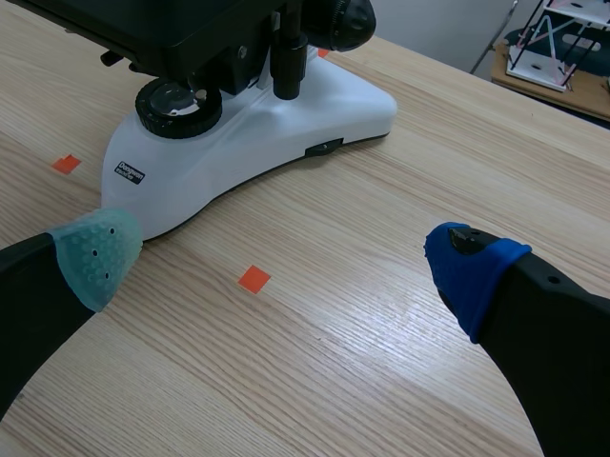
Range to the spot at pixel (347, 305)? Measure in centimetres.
About 29.7 centimetres from the camera.
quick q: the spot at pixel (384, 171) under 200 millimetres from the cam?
No
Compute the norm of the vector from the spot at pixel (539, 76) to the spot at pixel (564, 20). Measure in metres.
0.141 metres or so.
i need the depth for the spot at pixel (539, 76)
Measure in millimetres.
1037 millimetres.
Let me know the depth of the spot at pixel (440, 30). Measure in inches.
About 49.2 inches.
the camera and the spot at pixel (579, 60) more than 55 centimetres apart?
Yes
